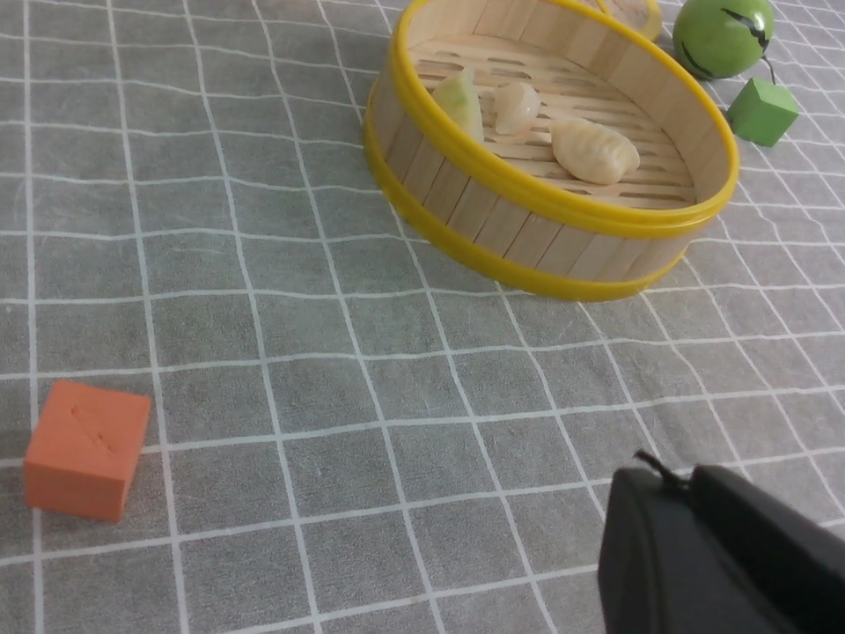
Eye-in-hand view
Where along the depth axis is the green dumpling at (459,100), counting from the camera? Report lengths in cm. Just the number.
46.9
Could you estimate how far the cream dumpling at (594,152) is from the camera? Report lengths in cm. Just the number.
48.0
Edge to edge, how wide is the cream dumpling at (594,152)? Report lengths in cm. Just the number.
3.6
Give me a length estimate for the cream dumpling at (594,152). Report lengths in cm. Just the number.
5.7
